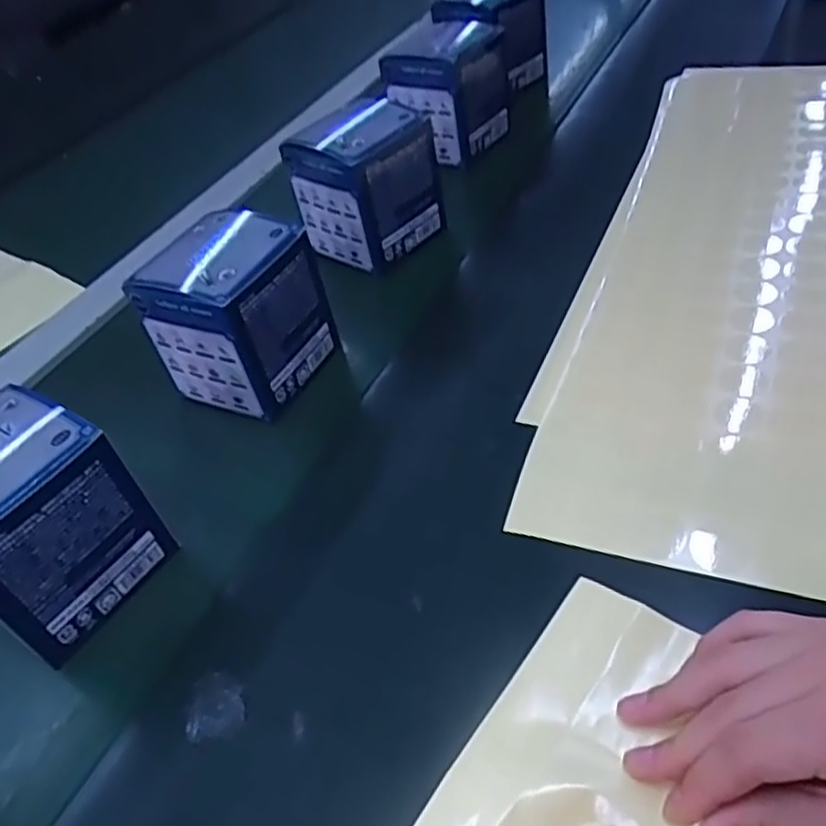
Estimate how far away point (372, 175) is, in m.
0.50
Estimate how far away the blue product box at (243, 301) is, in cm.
44.2
